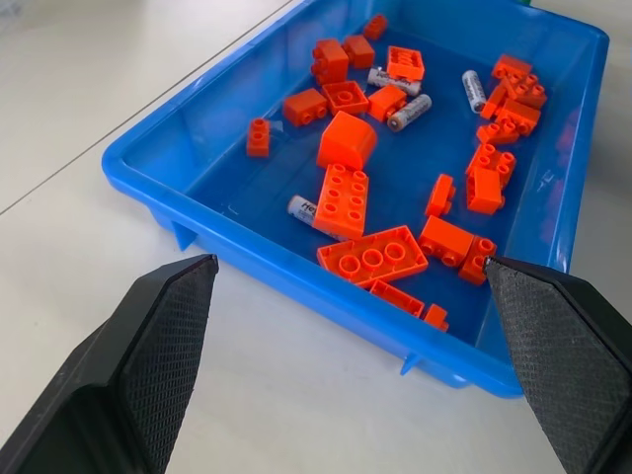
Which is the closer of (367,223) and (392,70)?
(367,223)

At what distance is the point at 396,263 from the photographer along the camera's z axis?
224 millimetres

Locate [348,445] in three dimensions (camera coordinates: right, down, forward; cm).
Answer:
(1.6, 9.7, 18.2)

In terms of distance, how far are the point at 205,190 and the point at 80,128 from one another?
0.337 feet

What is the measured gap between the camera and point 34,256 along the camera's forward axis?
0.211 metres

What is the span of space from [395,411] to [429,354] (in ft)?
0.186

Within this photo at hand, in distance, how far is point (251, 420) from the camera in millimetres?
183

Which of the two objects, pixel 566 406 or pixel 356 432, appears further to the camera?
pixel 356 432

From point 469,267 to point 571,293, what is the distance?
162mm

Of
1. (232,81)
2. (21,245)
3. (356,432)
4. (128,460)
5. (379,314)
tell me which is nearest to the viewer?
(128,460)

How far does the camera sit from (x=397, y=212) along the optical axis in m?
0.258

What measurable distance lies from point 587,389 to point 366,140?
213 mm

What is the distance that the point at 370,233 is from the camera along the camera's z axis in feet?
0.809

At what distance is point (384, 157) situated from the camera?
28.6cm

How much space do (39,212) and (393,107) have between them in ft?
0.827

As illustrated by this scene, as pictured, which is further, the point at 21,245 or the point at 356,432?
the point at 21,245

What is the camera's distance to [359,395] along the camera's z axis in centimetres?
19.5

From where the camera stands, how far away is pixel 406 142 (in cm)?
29.7

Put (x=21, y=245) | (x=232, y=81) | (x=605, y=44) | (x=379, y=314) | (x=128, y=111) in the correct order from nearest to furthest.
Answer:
(x=379, y=314)
(x=21, y=245)
(x=232, y=81)
(x=128, y=111)
(x=605, y=44)

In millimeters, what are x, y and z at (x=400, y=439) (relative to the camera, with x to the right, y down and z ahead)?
(41, 97, 185)

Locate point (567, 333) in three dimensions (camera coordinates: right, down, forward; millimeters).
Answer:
(46, 17, 69)

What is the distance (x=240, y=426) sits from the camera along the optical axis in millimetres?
181

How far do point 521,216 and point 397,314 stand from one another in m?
0.148
